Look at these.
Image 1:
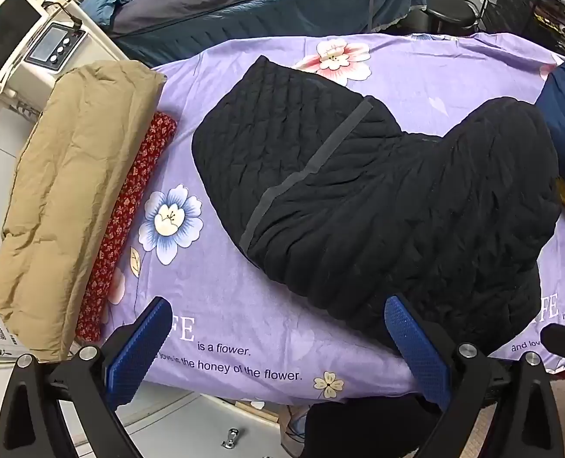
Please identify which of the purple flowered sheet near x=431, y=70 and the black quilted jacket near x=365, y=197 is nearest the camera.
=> the black quilted jacket
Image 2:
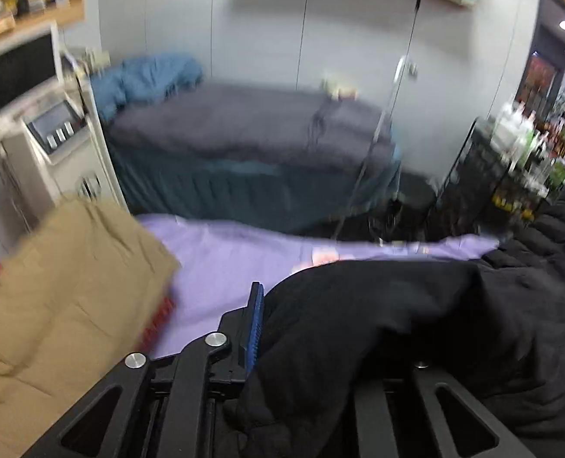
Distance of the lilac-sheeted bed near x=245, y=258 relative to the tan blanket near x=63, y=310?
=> 43.0 centimeters
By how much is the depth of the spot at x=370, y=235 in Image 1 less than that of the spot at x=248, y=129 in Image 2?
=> 88.9 centimeters
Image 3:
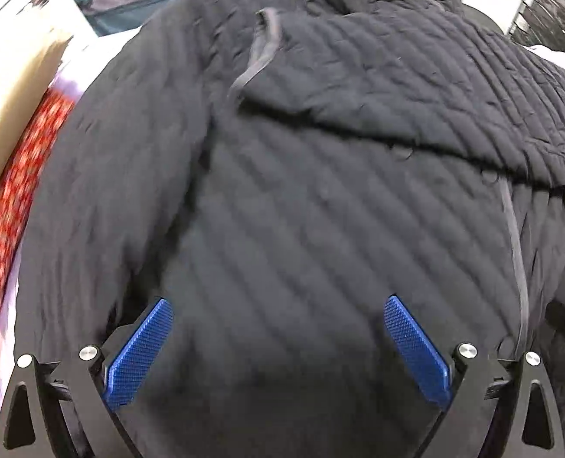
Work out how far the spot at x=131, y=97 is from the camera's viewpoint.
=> 16.7 centimeters
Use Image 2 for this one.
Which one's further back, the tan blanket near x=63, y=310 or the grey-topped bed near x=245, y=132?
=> the grey-topped bed
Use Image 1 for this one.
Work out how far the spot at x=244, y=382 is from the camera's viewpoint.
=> 35.2 centimeters
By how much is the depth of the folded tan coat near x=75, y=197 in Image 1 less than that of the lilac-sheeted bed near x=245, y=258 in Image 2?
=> 29.7 centimeters
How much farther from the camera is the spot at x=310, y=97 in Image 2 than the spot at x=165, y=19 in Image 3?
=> 107.0 centimeters
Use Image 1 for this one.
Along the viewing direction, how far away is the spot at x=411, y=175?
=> 15.6 centimeters
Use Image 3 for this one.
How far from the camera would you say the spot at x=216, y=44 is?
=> 20.9 centimeters
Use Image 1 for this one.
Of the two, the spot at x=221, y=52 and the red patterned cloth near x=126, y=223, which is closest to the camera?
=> the red patterned cloth near x=126, y=223
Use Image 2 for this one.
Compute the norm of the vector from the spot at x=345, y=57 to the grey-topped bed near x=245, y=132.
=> 79.2 centimeters
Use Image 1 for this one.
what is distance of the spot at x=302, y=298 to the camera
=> 37.7 centimeters
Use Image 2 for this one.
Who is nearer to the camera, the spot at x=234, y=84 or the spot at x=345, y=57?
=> the spot at x=345, y=57
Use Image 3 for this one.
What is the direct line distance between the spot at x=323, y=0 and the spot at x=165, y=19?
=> 17.8 centimeters
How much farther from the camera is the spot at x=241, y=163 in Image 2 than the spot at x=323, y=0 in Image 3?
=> 88.0 centimeters
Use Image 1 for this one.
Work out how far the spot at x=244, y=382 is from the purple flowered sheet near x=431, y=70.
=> 68.2 centimeters
